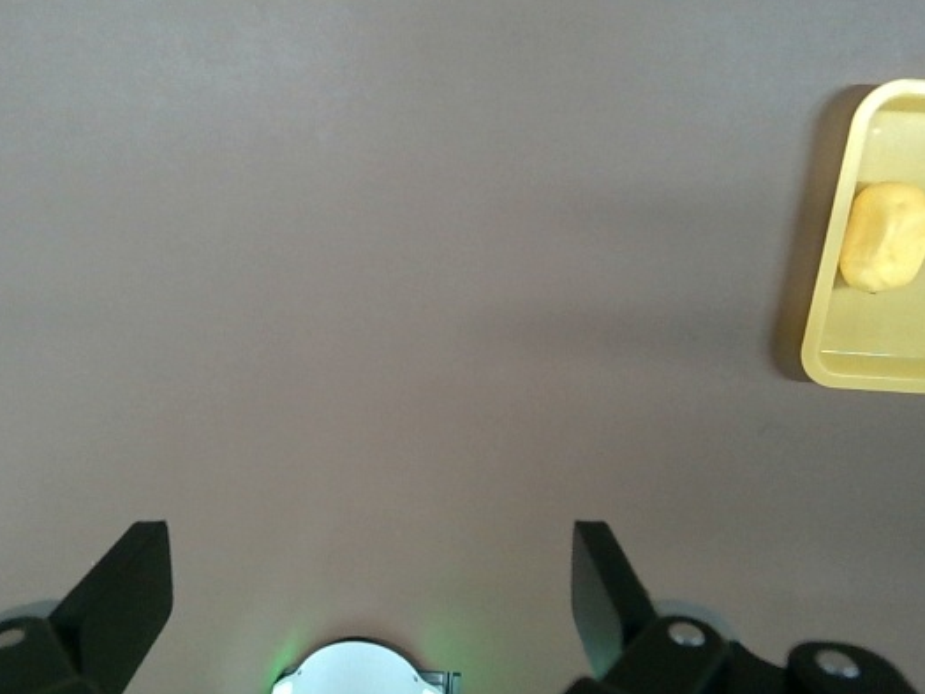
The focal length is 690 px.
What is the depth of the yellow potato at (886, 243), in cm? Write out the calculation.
True size: about 9.1 cm
Edges: (875, 291), (902, 183)
Size in pixels = sqrt((902 - 875)^2 + (291 - 183)^2) = 111 px
Distance = focal length * true size / size in pixels = 690 * 9.1 / 111 = 56.6 cm
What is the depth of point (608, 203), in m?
0.59
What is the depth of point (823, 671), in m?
0.09
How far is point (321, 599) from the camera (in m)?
0.71
